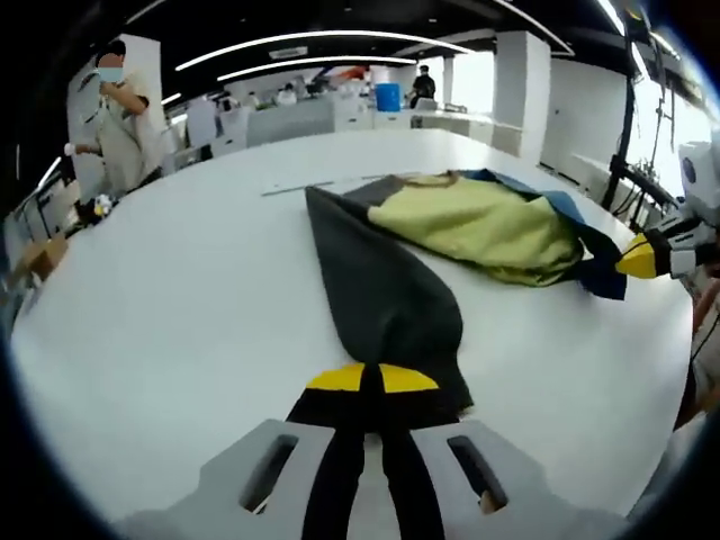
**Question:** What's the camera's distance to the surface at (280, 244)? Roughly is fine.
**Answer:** 251 mm.

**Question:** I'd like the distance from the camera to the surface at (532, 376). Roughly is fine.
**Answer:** 123 mm.

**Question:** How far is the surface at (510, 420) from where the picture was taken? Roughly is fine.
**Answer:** 104 mm.

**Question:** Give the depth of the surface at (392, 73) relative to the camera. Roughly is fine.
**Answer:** 4830 mm.

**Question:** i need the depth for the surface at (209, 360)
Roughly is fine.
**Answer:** 140 mm.

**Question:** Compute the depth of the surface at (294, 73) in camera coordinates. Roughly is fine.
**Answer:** 4326 mm.

